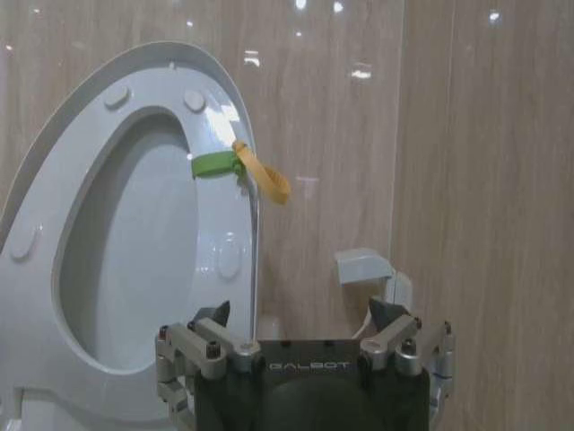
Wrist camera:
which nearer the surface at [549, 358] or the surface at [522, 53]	the surface at [549, 358]
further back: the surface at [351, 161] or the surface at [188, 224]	the surface at [351, 161]
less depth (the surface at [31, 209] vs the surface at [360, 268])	the surface at [31, 209]
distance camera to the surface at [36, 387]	40 cm
